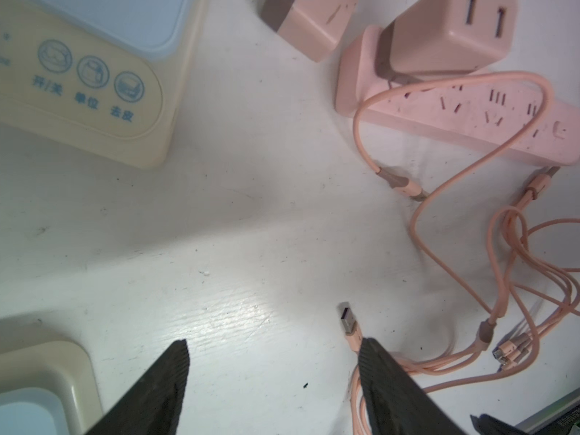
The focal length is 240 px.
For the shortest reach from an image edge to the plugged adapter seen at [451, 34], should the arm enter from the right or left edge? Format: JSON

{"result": "right"}

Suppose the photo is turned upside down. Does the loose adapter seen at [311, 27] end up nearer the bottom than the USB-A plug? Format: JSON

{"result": "yes"}

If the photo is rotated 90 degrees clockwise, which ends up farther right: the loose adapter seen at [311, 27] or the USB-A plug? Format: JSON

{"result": "the loose adapter"}

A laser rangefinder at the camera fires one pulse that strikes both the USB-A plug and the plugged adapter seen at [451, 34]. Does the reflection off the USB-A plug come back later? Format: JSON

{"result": "yes"}

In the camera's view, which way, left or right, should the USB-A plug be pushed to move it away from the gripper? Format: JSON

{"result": "right"}

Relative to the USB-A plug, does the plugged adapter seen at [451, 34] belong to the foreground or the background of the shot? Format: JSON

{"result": "the foreground"}

